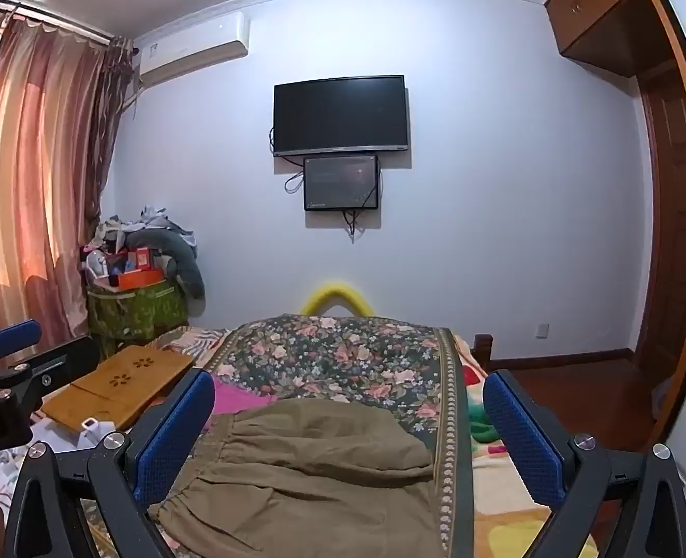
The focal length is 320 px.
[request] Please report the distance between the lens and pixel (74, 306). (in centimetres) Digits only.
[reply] 148.1
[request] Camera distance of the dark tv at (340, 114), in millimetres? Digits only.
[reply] 1565
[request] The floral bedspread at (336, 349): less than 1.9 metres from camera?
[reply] yes
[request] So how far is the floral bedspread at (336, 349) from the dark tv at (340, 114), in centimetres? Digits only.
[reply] 125.3
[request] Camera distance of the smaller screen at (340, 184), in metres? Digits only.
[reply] 1.638
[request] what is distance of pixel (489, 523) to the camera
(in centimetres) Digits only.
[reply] 28.7
